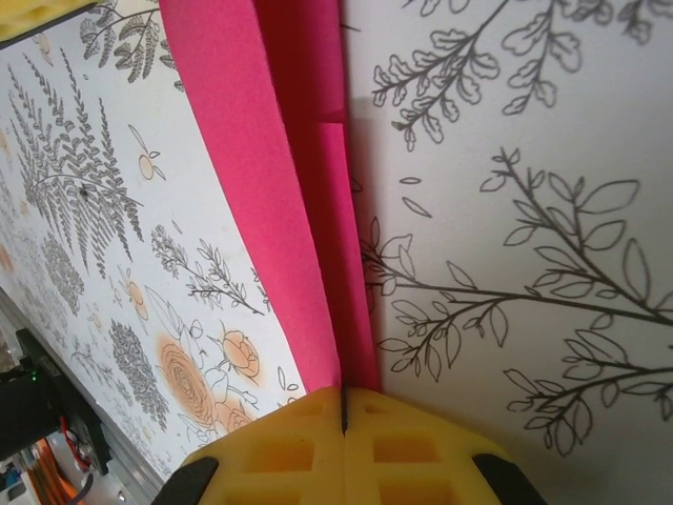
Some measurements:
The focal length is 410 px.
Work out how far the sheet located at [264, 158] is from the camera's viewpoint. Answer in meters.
0.083 meters
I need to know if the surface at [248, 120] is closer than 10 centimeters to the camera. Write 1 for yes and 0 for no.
1
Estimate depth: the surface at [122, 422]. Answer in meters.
0.274 meters
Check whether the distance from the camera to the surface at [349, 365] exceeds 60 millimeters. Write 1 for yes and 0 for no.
1
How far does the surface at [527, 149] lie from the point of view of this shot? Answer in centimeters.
5.4 centimeters
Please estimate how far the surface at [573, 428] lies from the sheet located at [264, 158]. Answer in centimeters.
7.2 centimeters
